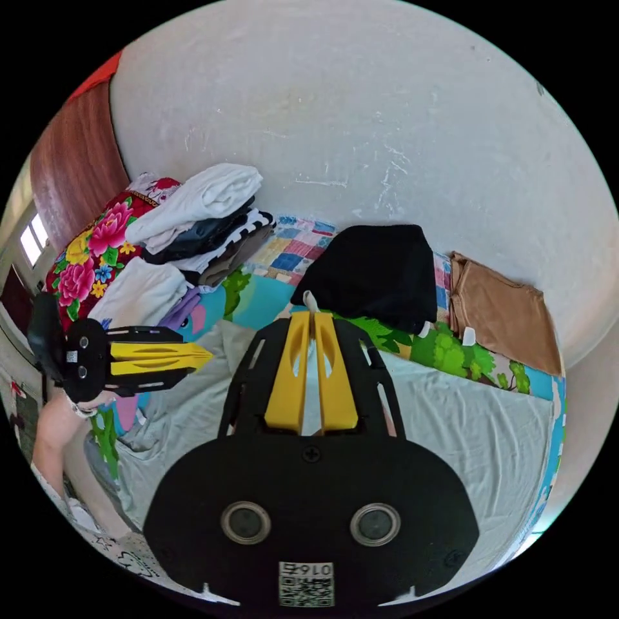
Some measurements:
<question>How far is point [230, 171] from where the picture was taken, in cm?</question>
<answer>44.3 cm</answer>
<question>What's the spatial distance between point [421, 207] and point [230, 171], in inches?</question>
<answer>25.9 in</answer>
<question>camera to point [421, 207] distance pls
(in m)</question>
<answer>0.507 m</answer>
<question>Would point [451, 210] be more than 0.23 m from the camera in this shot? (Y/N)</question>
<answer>Y</answer>
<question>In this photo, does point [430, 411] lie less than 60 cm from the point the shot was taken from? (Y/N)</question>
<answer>Y</answer>
